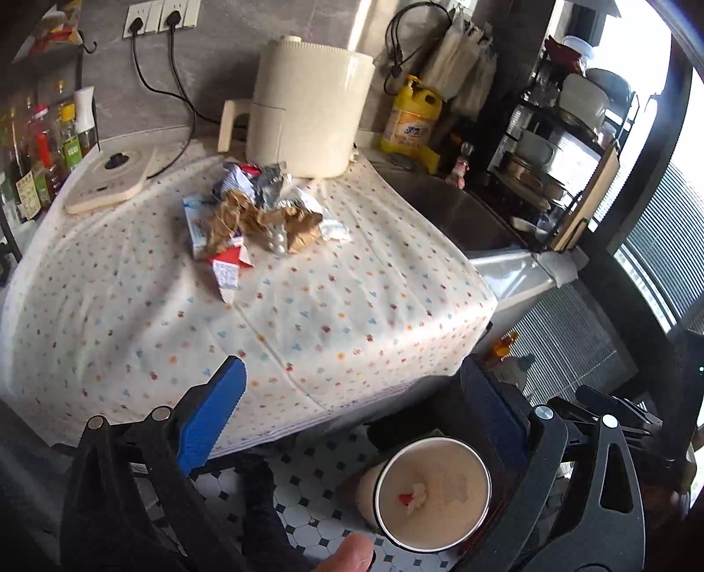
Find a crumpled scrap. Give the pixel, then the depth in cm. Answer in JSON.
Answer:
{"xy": [416, 495], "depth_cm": 50.8}

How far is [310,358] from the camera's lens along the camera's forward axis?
249mm

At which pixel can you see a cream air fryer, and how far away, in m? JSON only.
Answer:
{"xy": [304, 110], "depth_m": 0.373}

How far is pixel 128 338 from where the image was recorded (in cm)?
19.4

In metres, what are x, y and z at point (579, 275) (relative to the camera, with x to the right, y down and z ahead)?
(0.688, -0.019, 0.601)

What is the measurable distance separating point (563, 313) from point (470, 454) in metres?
0.588

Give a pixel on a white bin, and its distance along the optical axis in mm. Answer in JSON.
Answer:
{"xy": [458, 475], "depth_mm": 443}

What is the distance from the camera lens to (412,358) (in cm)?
34.3

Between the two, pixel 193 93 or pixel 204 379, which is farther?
pixel 193 93

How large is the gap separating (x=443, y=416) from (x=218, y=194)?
1.199 m

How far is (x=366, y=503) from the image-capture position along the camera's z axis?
1.268 ft

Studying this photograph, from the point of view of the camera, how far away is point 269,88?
34.0 centimetres

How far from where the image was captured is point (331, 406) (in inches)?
13.88

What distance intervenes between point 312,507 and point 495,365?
89.1cm

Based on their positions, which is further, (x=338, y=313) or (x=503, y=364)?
(x=503, y=364)

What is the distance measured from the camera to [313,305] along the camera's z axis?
0.291 metres

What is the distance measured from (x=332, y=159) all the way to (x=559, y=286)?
1.898 ft

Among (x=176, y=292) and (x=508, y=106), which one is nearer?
(x=176, y=292)

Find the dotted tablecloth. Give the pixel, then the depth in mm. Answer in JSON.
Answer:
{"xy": [308, 308], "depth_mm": 286}

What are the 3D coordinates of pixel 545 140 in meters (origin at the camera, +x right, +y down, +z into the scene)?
(0.525, -0.383, 0.517)

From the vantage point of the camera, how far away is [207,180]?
40.5 cm
